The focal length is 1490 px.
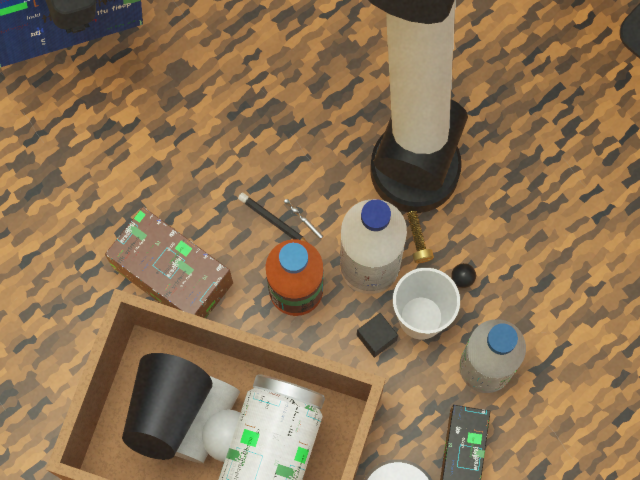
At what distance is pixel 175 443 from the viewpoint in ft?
4.903

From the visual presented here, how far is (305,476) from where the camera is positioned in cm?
163.0

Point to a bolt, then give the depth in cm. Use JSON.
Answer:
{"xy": [419, 240], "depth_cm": 168.7}

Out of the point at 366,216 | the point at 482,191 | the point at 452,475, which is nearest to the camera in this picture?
the point at 366,216

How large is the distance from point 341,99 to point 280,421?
44.1 centimetres

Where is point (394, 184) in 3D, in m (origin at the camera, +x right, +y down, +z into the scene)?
(0.084, -0.063, 1.684)

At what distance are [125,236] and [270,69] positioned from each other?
27.9cm

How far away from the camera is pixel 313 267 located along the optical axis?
1571 millimetres

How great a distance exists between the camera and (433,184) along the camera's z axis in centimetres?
160.4

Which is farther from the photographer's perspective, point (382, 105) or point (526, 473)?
point (382, 105)

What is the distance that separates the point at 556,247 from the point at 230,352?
0.391 metres

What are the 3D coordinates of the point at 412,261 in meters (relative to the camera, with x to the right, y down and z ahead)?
(0.106, 0.025, 1.696)

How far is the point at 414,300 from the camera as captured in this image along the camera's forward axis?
66.16 inches

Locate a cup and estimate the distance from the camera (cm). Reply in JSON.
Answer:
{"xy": [164, 404], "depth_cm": 149.3}

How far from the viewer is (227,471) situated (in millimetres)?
1490

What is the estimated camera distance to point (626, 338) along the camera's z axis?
1673mm

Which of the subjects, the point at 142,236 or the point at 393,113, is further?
the point at 142,236

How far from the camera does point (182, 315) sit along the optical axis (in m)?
1.558

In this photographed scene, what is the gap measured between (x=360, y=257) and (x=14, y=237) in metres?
0.425
